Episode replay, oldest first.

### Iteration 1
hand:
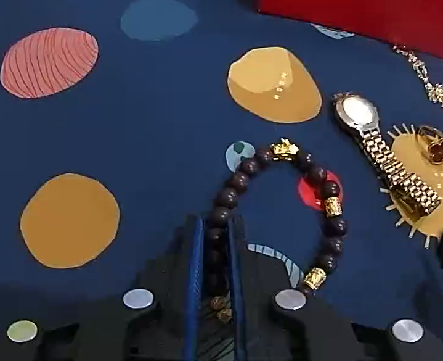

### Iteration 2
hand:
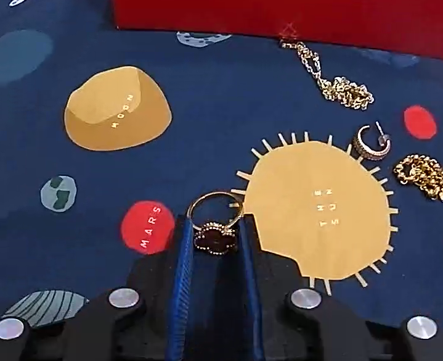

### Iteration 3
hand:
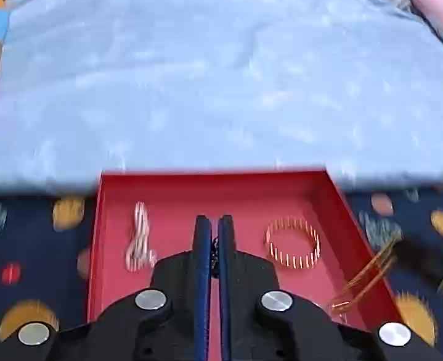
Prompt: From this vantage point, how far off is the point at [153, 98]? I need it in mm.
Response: 502

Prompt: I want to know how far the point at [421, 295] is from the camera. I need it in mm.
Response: 348

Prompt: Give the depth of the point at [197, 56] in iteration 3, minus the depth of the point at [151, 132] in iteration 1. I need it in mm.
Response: 467

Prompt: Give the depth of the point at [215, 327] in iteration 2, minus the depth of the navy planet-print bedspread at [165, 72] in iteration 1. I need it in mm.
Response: -50

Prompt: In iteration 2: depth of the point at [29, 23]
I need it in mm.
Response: 185

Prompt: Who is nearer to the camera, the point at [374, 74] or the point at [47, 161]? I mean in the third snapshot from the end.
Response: point at [47, 161]

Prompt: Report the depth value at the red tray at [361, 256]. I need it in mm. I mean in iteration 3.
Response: 336

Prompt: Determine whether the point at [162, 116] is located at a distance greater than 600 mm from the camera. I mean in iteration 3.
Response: No

